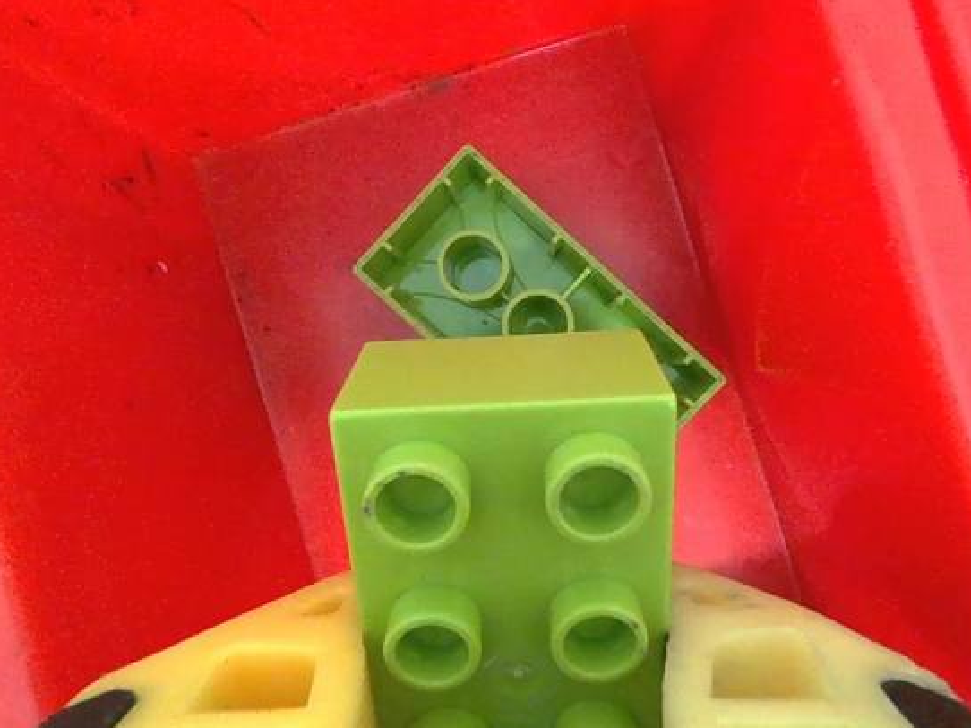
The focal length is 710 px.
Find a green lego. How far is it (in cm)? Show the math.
Pixel: (506, 465)
Endpoints: (350, 550), (669, 550)
Span in pixels = 669 - 350 = 319 px
Real span ≈ 3.1 cm
Depth = focal length · real span / span in pixels = 710 · 3.1 / 319 = 6.9 cm
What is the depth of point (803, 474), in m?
0.124
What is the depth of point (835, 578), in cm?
12.4
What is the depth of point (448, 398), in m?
0.064
